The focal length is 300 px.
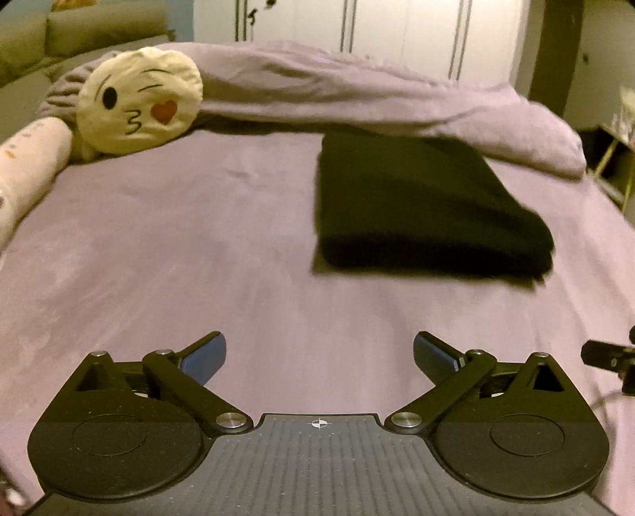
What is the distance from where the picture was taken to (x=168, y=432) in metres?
0.052

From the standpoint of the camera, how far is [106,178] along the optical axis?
1.475 feet

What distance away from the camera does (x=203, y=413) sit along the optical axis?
63mm

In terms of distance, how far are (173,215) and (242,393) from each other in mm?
270

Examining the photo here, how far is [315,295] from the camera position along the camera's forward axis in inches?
10.80

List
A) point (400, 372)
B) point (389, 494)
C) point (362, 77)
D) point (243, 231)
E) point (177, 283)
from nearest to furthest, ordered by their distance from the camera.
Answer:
1. point (389, 494)
2. point (400, 372)
3. point (177, 283)
4. point (243, 231)
5. point (362, 77)

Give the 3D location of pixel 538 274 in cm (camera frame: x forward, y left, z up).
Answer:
(29.0, -27.0, -1.6)

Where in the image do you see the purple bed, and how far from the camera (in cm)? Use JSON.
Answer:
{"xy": [198, 237], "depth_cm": 33.2}

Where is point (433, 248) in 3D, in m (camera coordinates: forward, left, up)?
(0.280, -0.115, 0.013)

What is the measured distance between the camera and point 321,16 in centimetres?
153.0

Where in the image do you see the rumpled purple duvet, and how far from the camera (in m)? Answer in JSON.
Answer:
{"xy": [357, 95], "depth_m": 0.593}

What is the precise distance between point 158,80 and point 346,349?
0.637 metres

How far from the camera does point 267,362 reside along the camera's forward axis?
223 millimetres

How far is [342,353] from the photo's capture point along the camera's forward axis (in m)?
0.231

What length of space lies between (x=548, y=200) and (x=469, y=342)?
1.437 feet

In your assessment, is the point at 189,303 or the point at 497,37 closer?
the point at 189,303

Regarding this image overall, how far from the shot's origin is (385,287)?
285 mm

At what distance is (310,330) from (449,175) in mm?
270

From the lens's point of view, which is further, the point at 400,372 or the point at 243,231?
the point at 243,231
